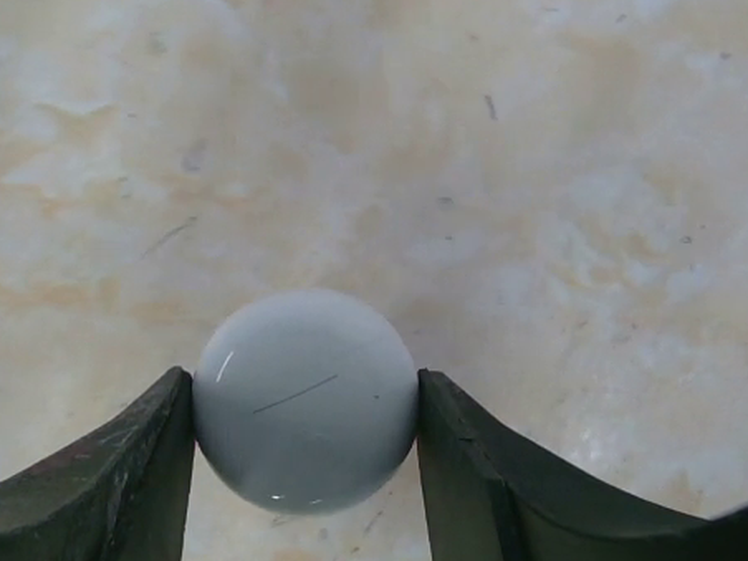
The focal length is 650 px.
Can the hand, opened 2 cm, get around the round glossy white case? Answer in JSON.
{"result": false}
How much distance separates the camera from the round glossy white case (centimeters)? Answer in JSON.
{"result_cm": 13.0}
